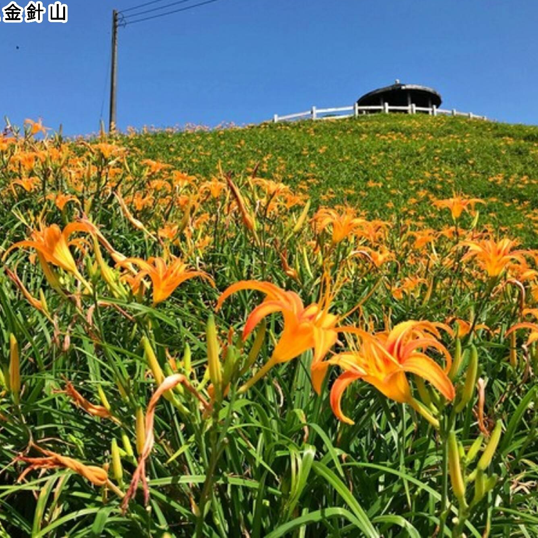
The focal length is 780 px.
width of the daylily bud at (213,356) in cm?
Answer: 1.1
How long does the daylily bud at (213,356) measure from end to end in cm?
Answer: 7.3
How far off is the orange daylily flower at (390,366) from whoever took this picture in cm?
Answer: 69.6
